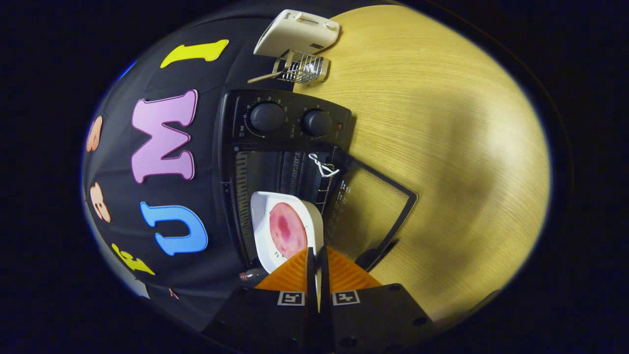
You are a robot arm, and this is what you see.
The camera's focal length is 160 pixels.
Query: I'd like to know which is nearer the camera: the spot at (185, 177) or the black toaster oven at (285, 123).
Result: The black toaster oven at (285, 123) is the nearer one.
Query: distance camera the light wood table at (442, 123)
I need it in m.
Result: I'd estimate 0.126 m.
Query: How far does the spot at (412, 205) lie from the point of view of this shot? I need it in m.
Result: 0.160 m.
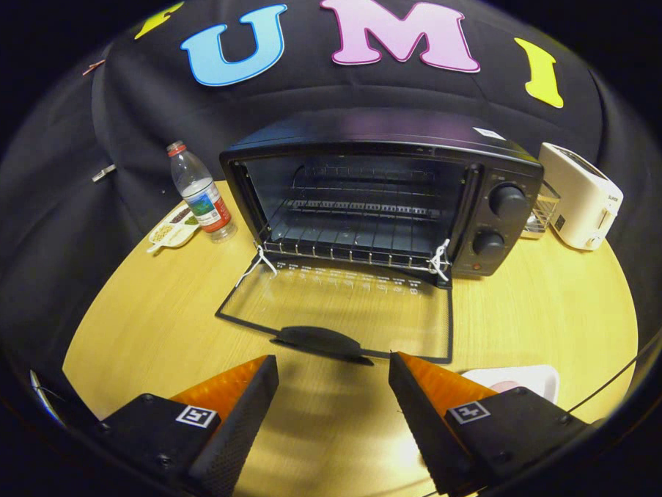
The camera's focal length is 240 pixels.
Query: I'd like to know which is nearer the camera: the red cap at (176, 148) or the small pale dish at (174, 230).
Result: The red cap is the nearer one.
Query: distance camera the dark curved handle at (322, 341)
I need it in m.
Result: I'd estimate 0.251 m.
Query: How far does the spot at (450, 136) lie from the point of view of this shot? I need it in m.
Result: 0.174 m.
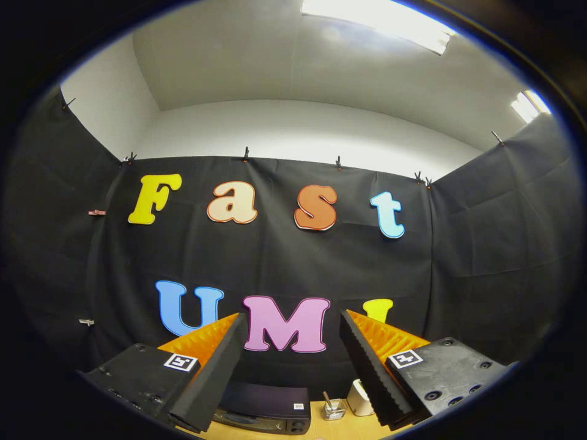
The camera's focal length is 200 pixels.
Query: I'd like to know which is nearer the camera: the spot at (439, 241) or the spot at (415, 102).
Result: The spot at (439, 241) is the nearer one.
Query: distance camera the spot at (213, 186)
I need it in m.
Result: I'd estimate 0.870 m.
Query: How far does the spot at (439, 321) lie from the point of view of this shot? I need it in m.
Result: 0.647 m.
